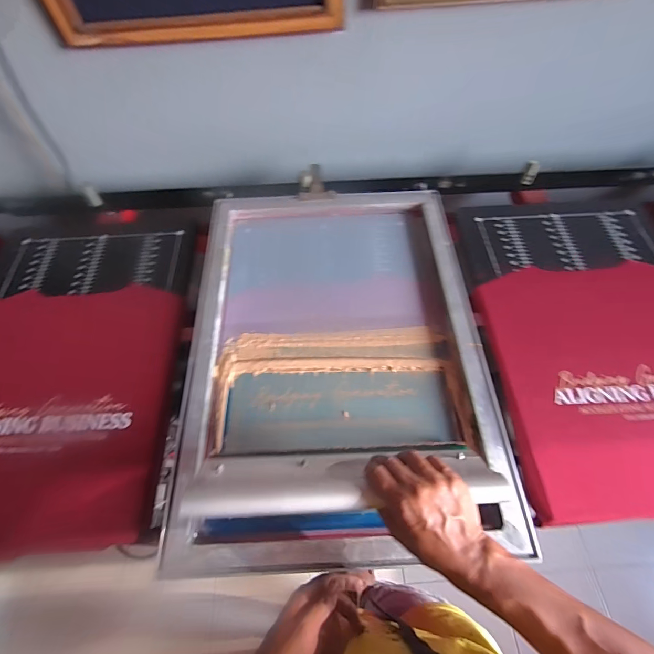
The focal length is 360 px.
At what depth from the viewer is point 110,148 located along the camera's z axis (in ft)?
2.57

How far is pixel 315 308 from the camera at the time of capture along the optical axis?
676 millimetres

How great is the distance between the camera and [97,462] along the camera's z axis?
20.46 inches

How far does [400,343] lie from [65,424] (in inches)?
21.36

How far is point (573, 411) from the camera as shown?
55.4 cm

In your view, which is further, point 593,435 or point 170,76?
point 170,76

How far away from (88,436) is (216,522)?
0.772 ft

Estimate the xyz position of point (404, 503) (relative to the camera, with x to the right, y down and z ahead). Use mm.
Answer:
(76, 173, 356)

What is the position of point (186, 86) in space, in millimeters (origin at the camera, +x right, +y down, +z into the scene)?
(-309, -526, 795)

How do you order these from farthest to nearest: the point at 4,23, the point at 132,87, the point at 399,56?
the point at 399,56 > the point at 132,87 > the point at 4,23

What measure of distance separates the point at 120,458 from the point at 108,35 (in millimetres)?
683

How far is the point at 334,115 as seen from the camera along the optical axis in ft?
3.03

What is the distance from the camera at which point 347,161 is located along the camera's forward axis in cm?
100.0

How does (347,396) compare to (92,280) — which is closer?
(347,396)

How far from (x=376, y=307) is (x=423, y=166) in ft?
1.72

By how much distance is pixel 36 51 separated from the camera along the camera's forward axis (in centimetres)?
60.2

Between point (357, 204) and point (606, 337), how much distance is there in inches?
19.84

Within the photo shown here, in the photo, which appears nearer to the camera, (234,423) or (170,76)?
(234,423)

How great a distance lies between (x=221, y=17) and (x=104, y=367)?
60.7 cm

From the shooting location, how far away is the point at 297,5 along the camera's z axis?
0.59m

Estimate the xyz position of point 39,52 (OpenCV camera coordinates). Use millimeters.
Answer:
(-480, -457, 605)

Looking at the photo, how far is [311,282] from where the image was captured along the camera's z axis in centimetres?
69.5

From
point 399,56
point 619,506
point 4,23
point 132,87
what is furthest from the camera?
point 399,56
